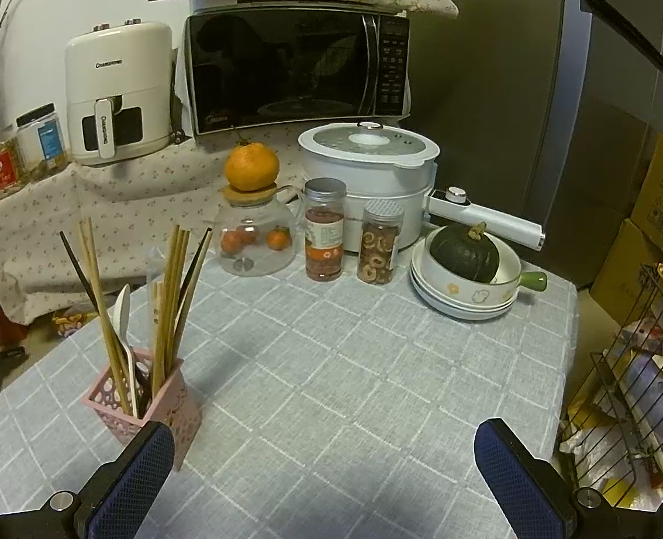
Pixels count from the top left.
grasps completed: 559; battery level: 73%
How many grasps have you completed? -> 559 grasps
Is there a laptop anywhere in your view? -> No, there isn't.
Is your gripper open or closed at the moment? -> My gripper is open, with its two fingers wide apart.
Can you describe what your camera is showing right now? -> A table with a grey checked cloth holds a pink holder of chopsticks, a glass pot with orange fruit, two jars, a white electric pot and a dark green squash in a bowl, with a microwave and an air fryer behind.
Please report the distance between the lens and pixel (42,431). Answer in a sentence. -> The depth is 30.3 cm.
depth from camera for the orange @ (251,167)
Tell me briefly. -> Approximately 48.8 cm.
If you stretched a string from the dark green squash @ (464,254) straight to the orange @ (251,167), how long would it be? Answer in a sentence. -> My estimate is 31.5 cm.
